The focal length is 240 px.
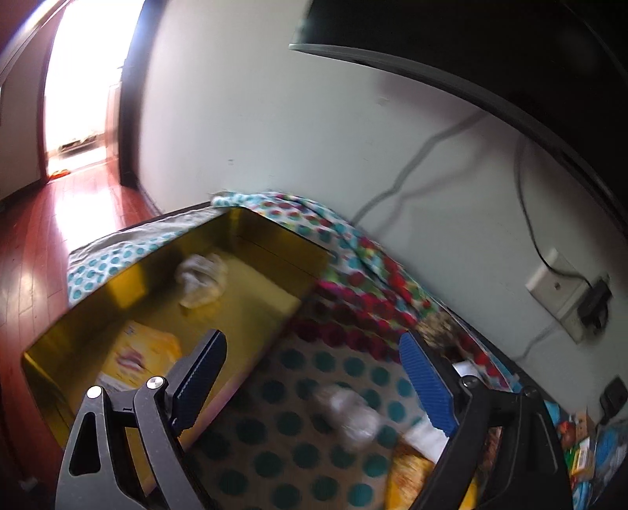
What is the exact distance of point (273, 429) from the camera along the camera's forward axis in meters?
0.172

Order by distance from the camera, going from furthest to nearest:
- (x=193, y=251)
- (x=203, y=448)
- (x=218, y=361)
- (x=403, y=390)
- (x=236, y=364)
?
(x=193, y=251), (x=403, y=390), (x=236, y=364), (x=203, y=448), (x=218, y=361)

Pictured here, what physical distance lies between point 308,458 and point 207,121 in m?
0.853

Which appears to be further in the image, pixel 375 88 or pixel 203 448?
pixel 375 88

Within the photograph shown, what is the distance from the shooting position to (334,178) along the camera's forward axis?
0.441m

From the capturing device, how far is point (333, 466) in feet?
0.515

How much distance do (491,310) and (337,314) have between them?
0.921 feet

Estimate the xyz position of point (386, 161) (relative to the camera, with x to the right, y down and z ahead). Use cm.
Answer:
(12.2, -17.7, 36.7)

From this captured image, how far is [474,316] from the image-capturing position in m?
0.355

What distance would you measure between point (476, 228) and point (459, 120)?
0.561ft

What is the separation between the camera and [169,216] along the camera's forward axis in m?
0.576

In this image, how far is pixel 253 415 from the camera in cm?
17.7

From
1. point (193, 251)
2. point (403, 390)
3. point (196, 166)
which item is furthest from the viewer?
point (196, 166)

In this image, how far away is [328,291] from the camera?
0.322 m

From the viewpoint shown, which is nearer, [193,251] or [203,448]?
[203,448]

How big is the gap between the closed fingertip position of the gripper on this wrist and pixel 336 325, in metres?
0.160

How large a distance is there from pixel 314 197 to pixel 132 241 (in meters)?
0.452

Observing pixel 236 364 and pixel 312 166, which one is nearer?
pixel 236 364

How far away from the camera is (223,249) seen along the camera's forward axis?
1.058ft

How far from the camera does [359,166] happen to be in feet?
1.315

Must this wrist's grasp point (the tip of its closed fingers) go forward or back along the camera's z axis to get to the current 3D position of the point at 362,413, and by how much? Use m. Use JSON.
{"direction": "forward", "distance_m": 0.042}

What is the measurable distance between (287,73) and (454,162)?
392mm

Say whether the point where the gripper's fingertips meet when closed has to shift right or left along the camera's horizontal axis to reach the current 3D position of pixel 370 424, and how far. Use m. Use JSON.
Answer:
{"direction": "right", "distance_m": 0.046}

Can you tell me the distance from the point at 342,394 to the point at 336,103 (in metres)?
0.454

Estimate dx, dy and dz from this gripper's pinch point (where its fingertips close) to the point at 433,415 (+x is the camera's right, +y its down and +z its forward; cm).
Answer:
(4.1, 1.6, -6.3)

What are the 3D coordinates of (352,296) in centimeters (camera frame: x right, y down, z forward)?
(5.3, 4.1, 32.7)

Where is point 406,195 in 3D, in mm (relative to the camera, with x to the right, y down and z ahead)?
(155, -119, 369)
